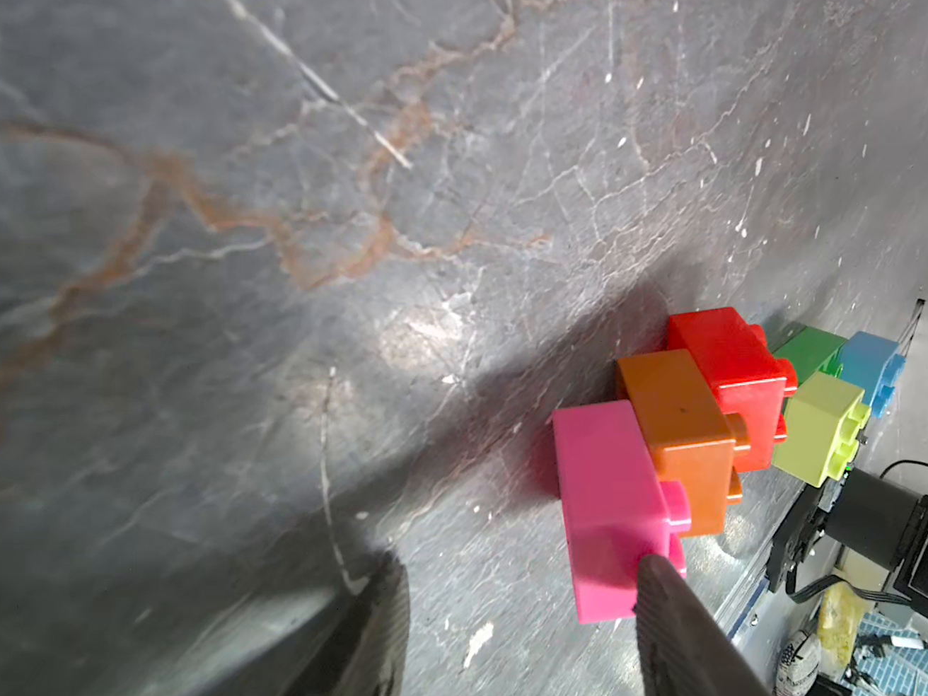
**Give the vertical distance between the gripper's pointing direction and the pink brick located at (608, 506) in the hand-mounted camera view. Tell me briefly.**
1.8 cm up.

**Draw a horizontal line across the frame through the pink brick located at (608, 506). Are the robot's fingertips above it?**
No.

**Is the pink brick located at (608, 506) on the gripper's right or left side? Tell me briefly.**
Right, judging by the image.

